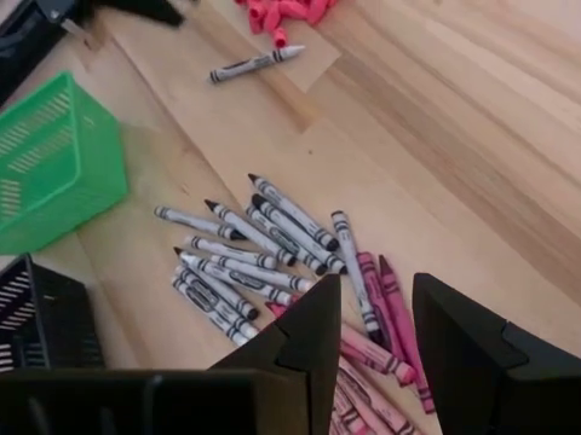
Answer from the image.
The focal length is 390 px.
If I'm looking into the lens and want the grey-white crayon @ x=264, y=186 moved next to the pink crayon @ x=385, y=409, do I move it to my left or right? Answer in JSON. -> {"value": "left"}
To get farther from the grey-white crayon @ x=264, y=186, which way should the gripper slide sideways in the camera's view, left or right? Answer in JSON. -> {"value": "right"}
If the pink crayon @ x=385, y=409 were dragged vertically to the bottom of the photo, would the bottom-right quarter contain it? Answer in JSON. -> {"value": "yes"}
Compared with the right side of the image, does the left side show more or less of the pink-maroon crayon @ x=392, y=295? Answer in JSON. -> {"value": "less"}
